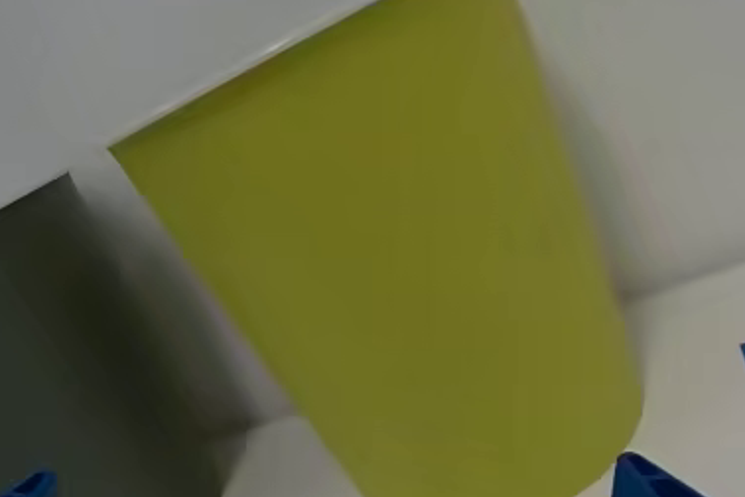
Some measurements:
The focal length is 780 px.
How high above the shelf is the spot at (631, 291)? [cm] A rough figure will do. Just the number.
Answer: 0
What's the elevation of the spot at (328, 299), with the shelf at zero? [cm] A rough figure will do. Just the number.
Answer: 14
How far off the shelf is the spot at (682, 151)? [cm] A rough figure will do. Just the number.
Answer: 8
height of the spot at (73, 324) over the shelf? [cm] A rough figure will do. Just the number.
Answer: 15
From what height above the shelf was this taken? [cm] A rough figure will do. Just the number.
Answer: 23
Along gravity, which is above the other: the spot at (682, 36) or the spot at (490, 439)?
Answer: spot at (682, 36)
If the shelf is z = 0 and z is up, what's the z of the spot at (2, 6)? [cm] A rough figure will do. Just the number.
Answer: 33
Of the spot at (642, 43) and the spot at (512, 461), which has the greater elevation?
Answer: spot at (642, 43)
